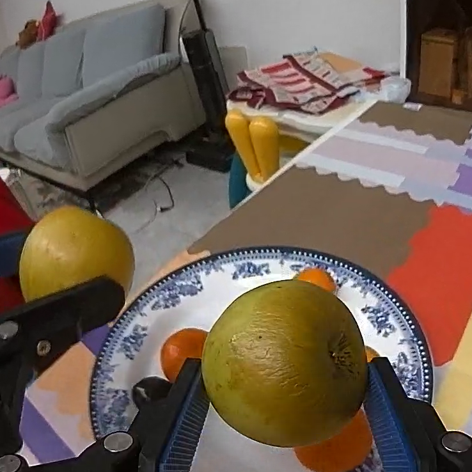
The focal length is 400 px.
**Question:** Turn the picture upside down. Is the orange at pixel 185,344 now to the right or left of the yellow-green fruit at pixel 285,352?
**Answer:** Right.

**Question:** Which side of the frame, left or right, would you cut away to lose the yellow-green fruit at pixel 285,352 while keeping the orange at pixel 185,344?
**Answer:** Right.

